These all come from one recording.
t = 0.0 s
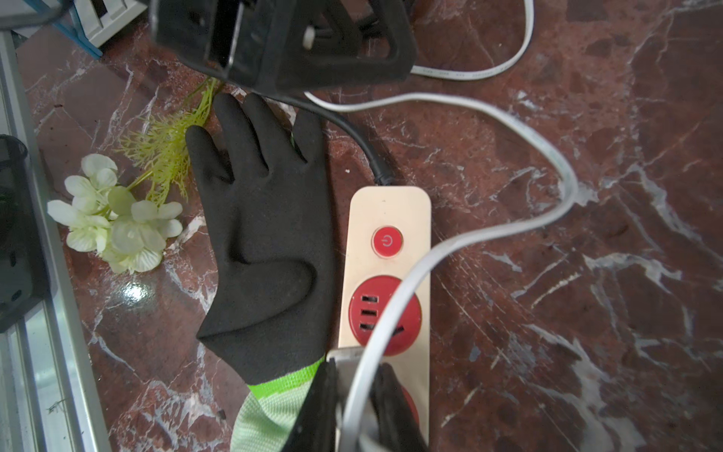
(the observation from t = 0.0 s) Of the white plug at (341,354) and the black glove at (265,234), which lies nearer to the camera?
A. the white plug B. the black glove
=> A. the white plug
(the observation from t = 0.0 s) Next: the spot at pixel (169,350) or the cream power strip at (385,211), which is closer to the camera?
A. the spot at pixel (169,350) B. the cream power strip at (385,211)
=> B. the cream power strip at (385,211)
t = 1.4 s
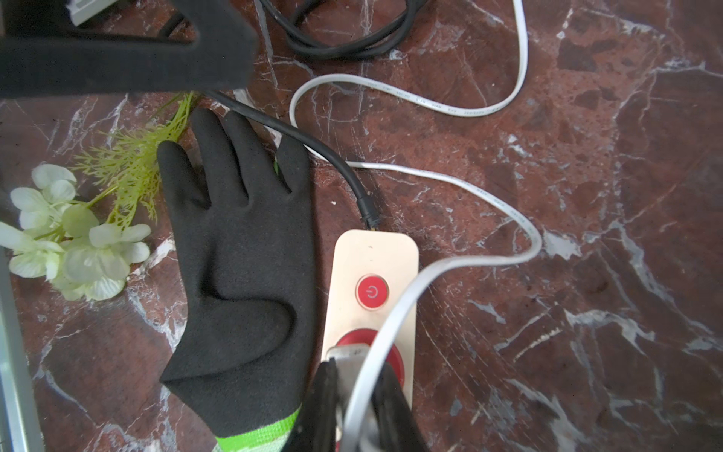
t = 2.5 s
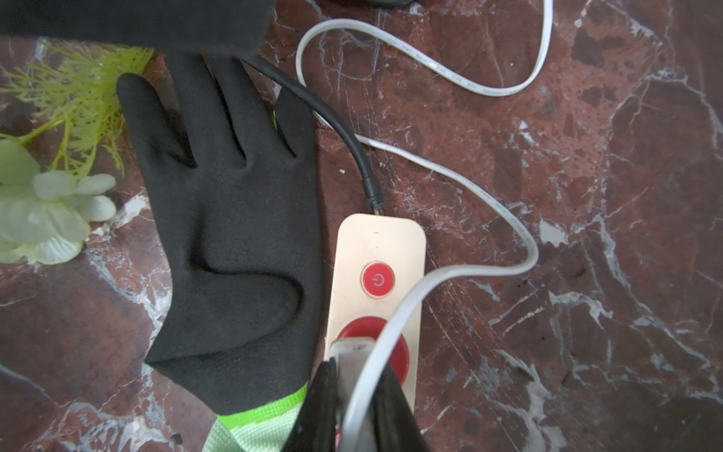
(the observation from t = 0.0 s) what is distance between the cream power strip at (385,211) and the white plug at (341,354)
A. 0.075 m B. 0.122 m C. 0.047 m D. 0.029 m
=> A. 0.075 m
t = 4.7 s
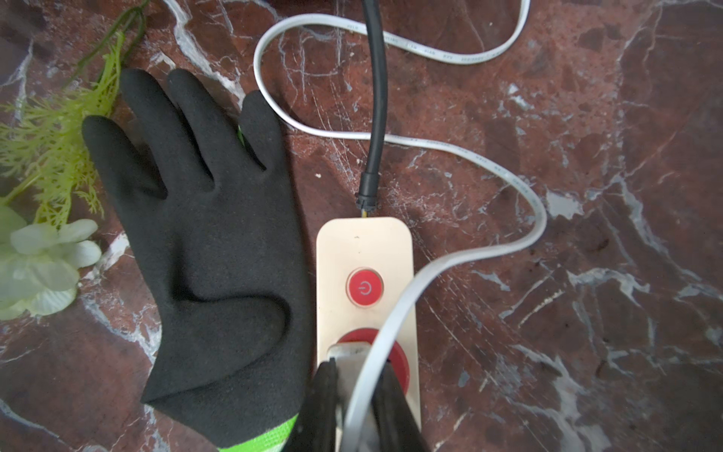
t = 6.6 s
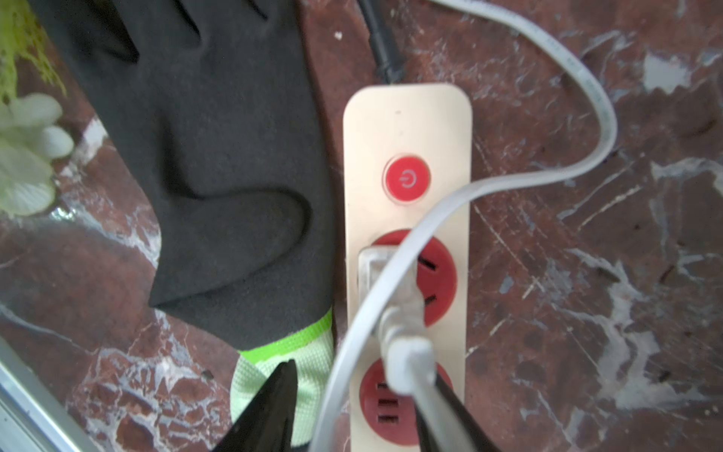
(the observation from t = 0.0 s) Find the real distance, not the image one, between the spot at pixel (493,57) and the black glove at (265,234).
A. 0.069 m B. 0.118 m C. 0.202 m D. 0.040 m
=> C. 0.202 m
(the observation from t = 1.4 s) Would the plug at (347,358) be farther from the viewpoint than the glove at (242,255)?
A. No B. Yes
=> A. No
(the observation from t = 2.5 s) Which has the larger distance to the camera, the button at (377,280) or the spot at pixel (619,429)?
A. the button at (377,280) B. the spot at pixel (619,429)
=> B. the spot at pixel (619,429)
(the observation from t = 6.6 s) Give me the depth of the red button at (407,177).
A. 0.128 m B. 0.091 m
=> B. 0.091 m
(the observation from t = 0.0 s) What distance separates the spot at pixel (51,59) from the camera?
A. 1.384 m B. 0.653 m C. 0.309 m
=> C. 0.309 m
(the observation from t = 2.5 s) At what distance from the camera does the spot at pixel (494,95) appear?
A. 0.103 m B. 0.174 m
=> B. 0.174 m
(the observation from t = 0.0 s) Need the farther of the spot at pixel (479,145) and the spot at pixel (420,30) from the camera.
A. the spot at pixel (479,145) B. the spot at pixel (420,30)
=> B. the spot at pixel (420,30)
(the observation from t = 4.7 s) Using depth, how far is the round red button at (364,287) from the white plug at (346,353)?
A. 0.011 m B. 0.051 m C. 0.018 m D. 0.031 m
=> D. 0.031 m
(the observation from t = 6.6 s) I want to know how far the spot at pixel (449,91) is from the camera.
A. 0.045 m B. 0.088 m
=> B. 0.088 m
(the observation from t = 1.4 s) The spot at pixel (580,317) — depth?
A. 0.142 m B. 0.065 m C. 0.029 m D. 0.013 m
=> A. 0.142 m
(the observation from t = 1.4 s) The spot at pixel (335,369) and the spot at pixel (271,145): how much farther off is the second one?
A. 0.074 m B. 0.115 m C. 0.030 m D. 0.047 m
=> B. 0.115 m
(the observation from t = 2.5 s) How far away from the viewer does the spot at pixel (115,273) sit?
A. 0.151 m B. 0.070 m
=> A. 0.151 m
